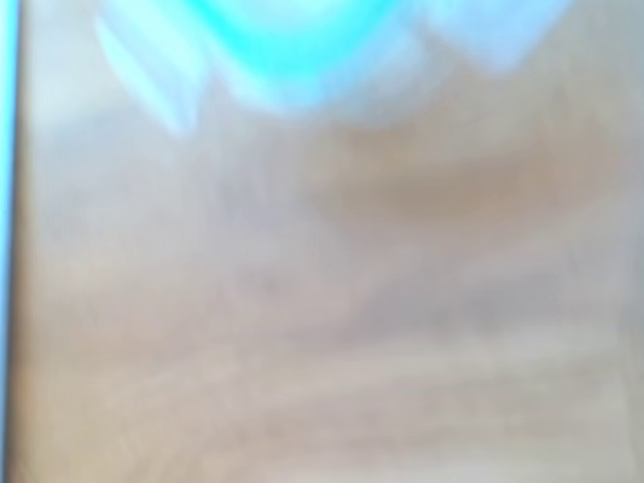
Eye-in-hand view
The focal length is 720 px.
<question>Which is closer to the camera if you compare pixel (283, 251) and pixel (524, 428)?</question>
<answer>Pixel (524, 428)</answer>
<question>the depth at the lid at (295, 1)?</question>
<answer>25.3 cm</answer>
<question>depth of pixel (518, 316)</question>
<answer>20.6 cm</answer>
<question>What distance is pixel (379, 412) from the camera at?</question>
<answer>22.1 cm</answer>
<question>Pixel (585, 3) or pixel (341, 79): which one is farther away from the camera?</question>
<answer>Pixel (341, 79)</answer>
